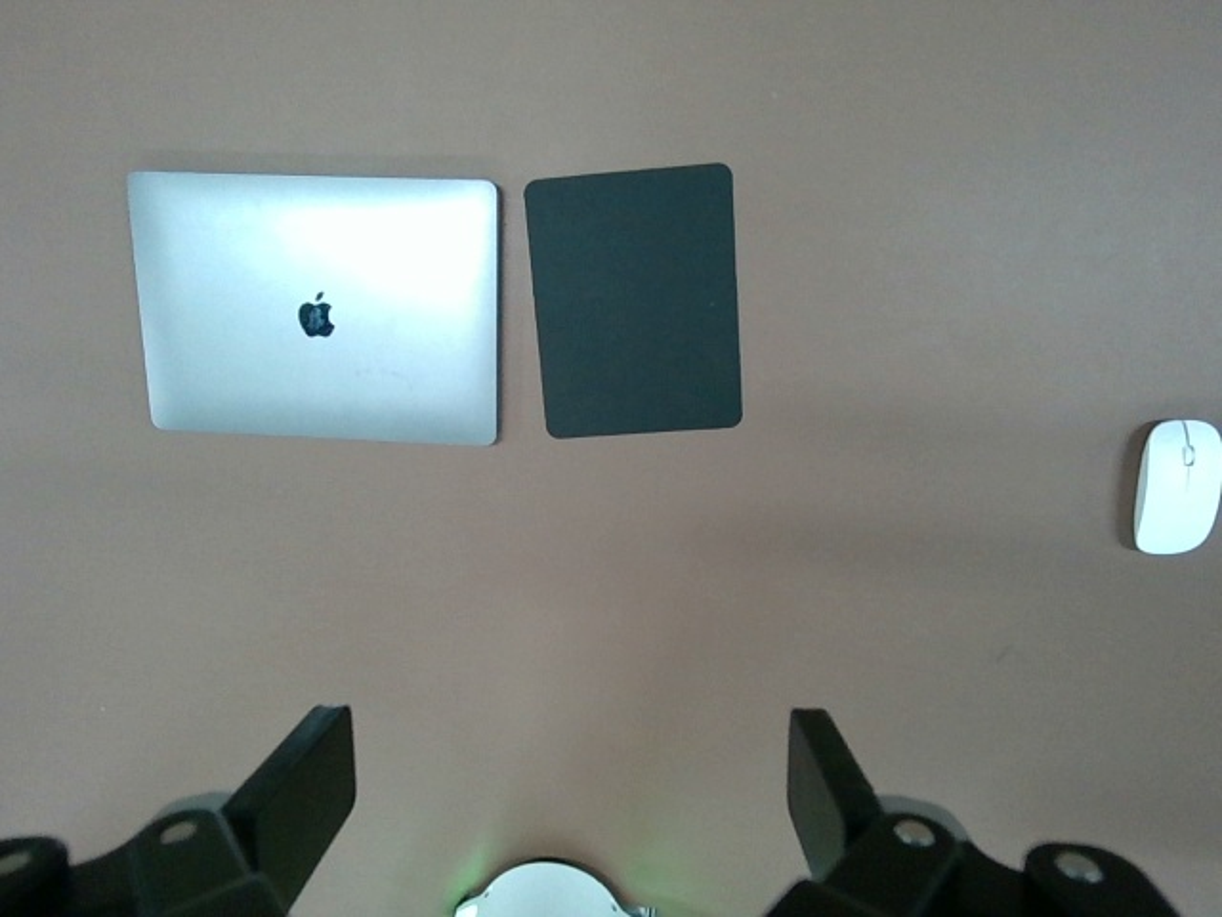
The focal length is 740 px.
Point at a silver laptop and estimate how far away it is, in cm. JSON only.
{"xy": [316, 306], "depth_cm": 60.5}
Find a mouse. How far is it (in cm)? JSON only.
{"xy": [1180, 457], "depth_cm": 58.0}
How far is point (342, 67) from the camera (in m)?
0.571
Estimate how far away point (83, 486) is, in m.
0.657
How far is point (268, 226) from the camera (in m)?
0.594
